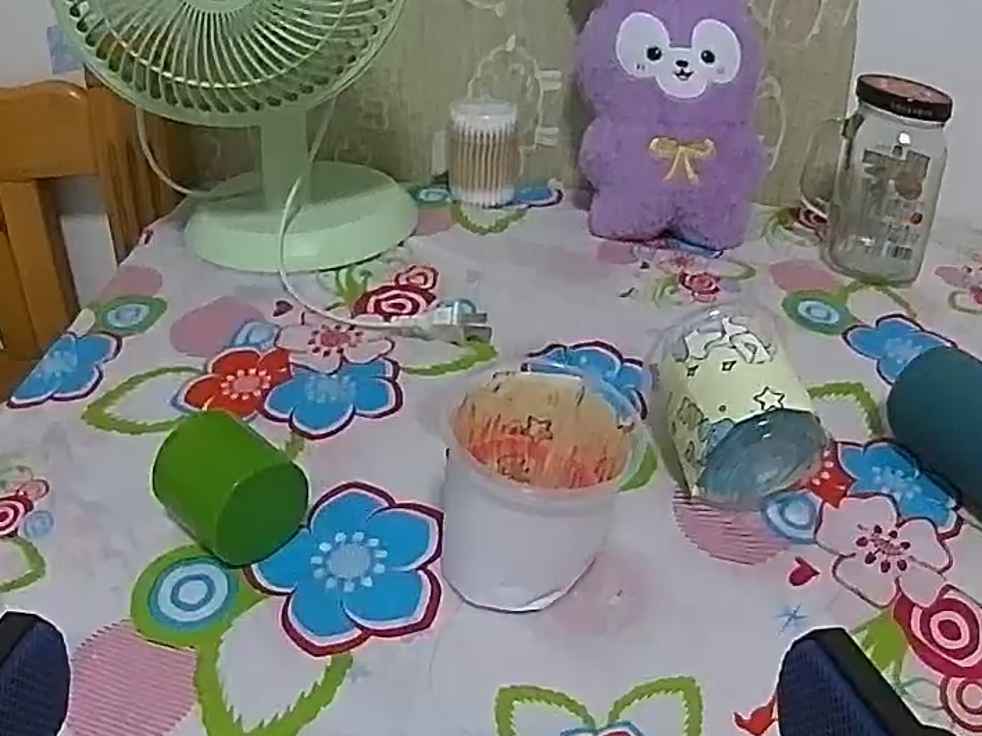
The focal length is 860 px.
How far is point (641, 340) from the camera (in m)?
0.493
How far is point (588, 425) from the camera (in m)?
0.313
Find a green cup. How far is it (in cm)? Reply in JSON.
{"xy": [225, 486], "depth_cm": 32.7}
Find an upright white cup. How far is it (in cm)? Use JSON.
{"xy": [528, 507], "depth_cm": 28.8}
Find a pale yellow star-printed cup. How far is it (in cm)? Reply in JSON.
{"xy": [729, 420], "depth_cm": 34.2}
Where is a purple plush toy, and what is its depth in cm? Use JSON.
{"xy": [670, 104], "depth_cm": 55.6}
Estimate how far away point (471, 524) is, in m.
0.300
